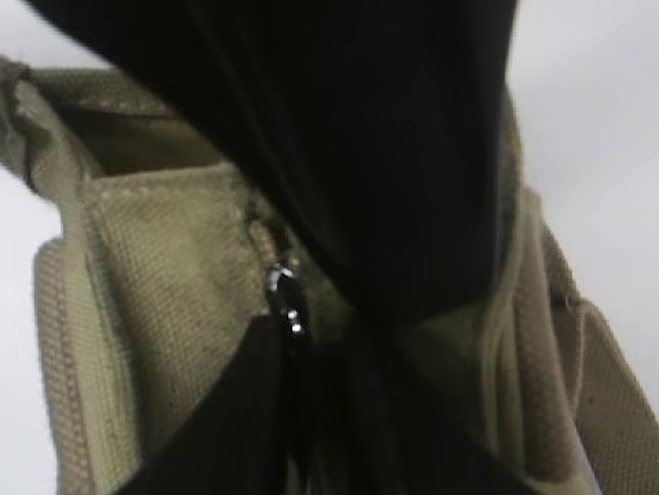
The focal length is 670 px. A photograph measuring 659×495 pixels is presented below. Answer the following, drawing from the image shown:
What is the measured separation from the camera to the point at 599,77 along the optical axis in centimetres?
31.1

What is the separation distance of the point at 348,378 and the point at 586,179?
0.232 m

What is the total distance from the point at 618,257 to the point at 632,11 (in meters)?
0.119

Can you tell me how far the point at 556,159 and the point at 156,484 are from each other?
0.266m

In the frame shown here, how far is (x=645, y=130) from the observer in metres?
0.304

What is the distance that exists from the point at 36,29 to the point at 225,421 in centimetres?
29.6

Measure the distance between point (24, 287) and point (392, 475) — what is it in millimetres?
259

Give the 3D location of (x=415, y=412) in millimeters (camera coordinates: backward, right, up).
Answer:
(-88, 11, -21)

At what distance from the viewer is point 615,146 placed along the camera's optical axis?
0.303m

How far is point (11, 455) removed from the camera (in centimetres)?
28.0

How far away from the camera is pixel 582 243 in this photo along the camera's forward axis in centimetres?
29.3

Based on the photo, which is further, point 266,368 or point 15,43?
point 15,43

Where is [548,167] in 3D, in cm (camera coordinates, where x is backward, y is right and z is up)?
(-30.1, 9.7, 3.5)

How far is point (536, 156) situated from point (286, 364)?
0.226 metres

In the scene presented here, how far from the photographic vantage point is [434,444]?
81mm

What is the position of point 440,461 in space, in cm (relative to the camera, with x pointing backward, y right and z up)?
(-7.7, 1.3, -2.4)

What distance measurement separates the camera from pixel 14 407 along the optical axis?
11.17 inches

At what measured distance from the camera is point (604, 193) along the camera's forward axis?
0.298 meters

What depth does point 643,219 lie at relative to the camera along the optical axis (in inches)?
11.60
